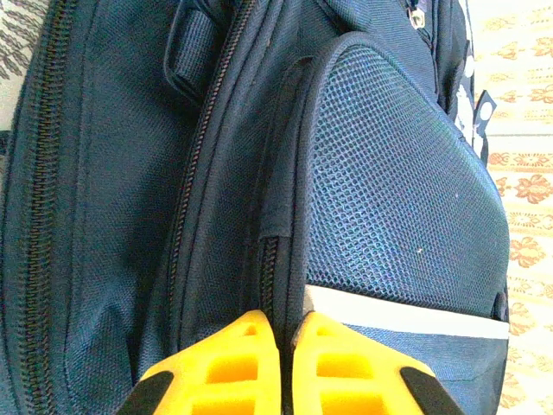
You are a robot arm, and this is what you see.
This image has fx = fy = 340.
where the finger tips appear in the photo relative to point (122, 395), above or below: above
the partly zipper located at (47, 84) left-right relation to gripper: left
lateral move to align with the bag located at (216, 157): 2.2 centimetres to the left
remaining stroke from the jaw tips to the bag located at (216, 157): 3.5 centimetres
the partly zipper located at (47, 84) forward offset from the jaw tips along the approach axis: 2.9 centimetres
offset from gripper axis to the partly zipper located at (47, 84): 6.7 centimetres to the left; 6.2 centimetres up
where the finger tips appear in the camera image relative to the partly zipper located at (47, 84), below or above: below
